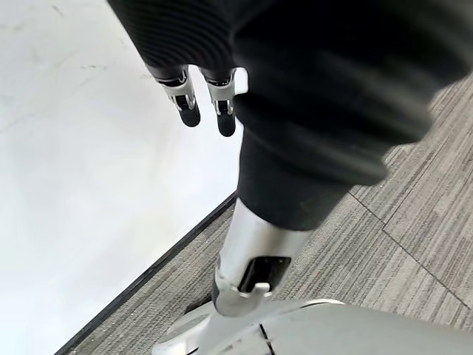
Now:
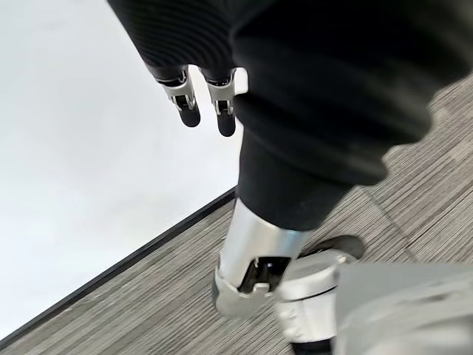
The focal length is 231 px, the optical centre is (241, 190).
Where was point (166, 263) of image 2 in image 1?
[173, 282]
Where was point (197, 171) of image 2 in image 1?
[200, 185]
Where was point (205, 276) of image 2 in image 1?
hidden
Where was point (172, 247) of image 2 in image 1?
[176, 265]
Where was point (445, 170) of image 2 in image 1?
[399, 159]
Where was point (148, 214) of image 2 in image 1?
[154, 234]
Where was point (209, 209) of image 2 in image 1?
[207, 222]
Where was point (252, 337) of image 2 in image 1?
hidden
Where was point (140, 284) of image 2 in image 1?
[148, 309]
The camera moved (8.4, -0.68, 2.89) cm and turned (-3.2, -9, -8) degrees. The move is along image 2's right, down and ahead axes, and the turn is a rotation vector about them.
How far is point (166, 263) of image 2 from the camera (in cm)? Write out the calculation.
Match in image 1: (173, 282)
Lens distortion: small
Corrected for the turn = (173, 282) rotated by (3.2, 9, 8) degrees = (201, 257)
Parallax in x = 201 − 166 = 35 px
Pixels from centre = 201 − 241 = -40 px
Depth = (focal length × move right − pixels from centre × move ahead) / parallax = (231 × 8.4 − (-40) × 2.89) / 35 = (1940.4 − (-115.6)) / 35 = 2056 / 35 = 58.7 cm
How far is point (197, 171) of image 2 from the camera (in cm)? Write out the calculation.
Match in image 1: (200, 185)
Lens distortion: small
Corrected for the turn = (200, 185) rotated by (3.2, 9, 8) degrees = (238, 169)
Parallax in x = 238 − 197 = 41 px
Pixels from centre = 238 − 241 = -3 px
Depth = (focal length × move right − pixels from centre × move ahead) / parallax = (231 × 8.4 − (-3) × 2.89) / 41 = (1940.4 − (-8.67)) / 41 = 1949.07 / 41 = 47.5 cm
